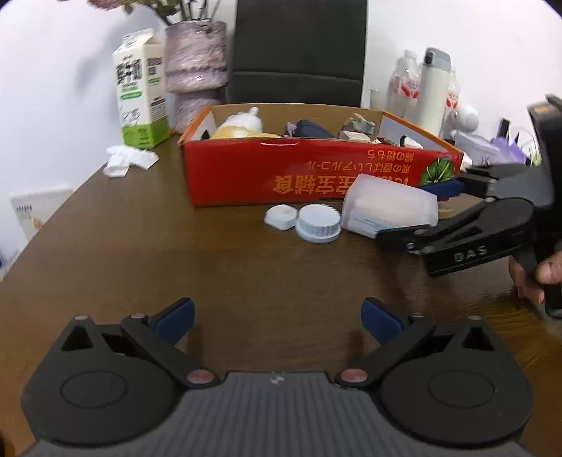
1. i need the depth for the vase near <195, 70>
Use m. No need to be exact. Answer in JSON.
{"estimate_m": 0.40}
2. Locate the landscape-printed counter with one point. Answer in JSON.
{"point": null}
3. Where in the image can you see a red box? Answer in JSON.
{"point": [316, 176]}
4. Estimate depth: point <281, 258>. Use m. No need to be exact. Answer in JSON.
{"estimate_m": 0.21}
5. How far is the milk carton near <139, 88> from where the picture was taken in m? No need to be exact. Answer in JSON.
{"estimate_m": 0.36}
